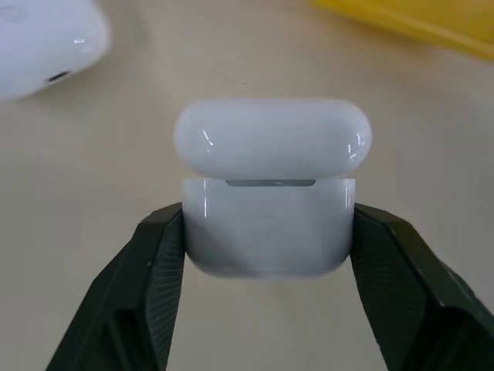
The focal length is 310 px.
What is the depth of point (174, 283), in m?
0.075
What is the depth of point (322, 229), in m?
0.082
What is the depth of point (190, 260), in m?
0.096
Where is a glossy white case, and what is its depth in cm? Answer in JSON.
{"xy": [273, 216], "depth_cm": 8.3}
